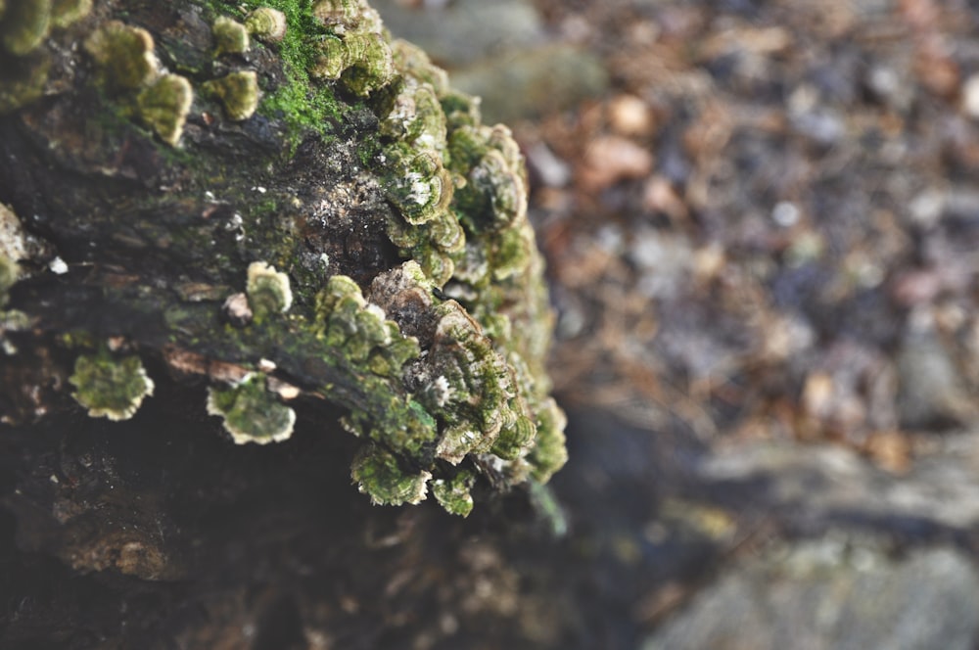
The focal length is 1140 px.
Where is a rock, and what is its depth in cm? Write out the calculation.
Pixel: (533, 81)
Opposite edges: (460, 89), (607, 73)
Size in the image = sqrt((607 - 460)**2 + (89 - 73)**2) = 148 px
Real size ~ 11.9 cm
Depth = focal length * real size / size in the image = 1140 * 11.9 / 148 = 91.7 cm
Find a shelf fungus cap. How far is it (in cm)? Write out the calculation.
Pixel: (252, 411)
Opposite edges: (208, 391), (292, 431)
Size in the image = sqrt((292 - 208)**2 + (431 - 391)**2) = 93 px
Real size ~ 3.2 cm
Depth = focal length * real size / size in the image = 1140 * 3.2 / 93 = 39.2 cm
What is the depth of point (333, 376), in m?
0.389
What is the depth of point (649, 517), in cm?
76.7
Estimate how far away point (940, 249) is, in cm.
97.7
